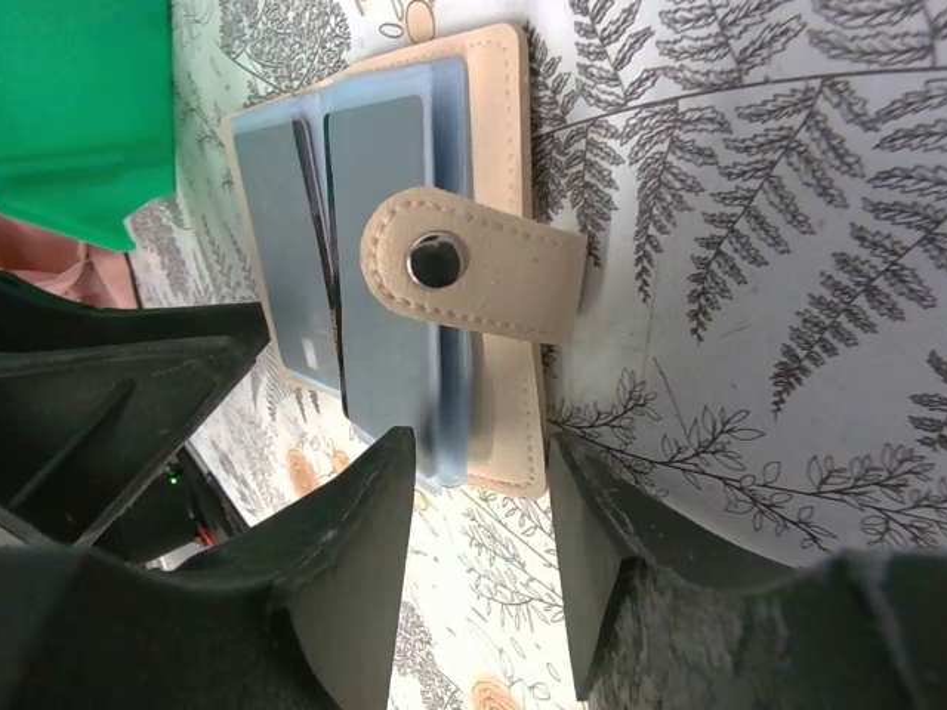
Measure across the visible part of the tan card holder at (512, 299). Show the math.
True size ~ 4.0 cm
Edge pixels: (380, 302), (578, 235)
Size in the image = sqrt((578 - 380)**2 + (302 - 235)**2) = 209 px
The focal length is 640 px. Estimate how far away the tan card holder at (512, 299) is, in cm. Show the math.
Distance from the camera = focal length * true size / size in the image = 640 * 4.0 / 209 = 12.2 cm
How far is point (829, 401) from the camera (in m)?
0.099
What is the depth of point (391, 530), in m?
0.111
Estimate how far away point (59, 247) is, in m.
0.458
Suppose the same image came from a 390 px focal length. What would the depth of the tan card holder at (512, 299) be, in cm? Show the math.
Distance from the camera = focal length * true size / size in the image = 390 * 4.0 / 209 = 7.5 cm
